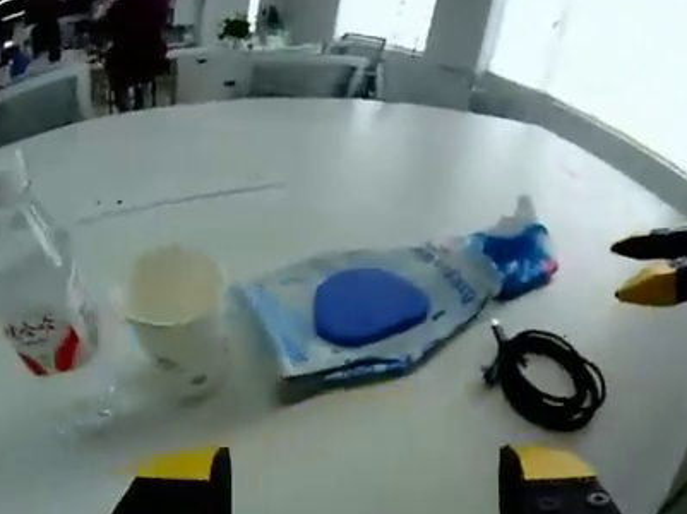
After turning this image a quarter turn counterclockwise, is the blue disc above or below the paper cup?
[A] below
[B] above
B
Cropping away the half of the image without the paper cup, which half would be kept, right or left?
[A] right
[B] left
B
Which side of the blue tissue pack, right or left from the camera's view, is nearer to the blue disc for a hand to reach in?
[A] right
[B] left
B
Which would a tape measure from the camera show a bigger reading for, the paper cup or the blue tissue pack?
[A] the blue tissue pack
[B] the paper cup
A
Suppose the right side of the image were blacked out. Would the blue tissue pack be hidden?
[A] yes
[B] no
A
